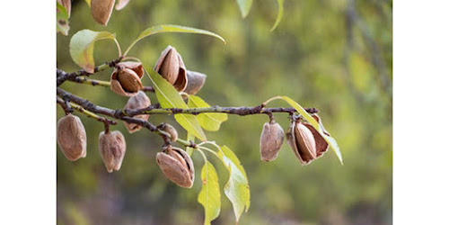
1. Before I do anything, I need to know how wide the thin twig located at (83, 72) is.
0.5 cm
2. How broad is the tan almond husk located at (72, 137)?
2.4 cm
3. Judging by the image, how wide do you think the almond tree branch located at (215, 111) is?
0.6 cm
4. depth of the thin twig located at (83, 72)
70.5 cm
